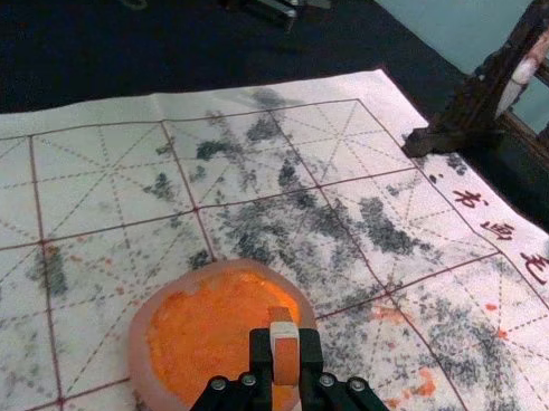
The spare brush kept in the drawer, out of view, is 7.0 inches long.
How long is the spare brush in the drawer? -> 7.0 inches
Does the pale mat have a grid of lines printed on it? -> Yes, the mat is printed with a grid of reddish lines.
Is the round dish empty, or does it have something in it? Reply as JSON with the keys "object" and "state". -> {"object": "round dish", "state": "has something orange in it"}
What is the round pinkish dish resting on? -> The dish is resting on the pale, stained mat.
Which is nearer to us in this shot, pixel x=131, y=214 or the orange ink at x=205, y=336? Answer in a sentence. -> That's the orange ink at x=205, y=336.
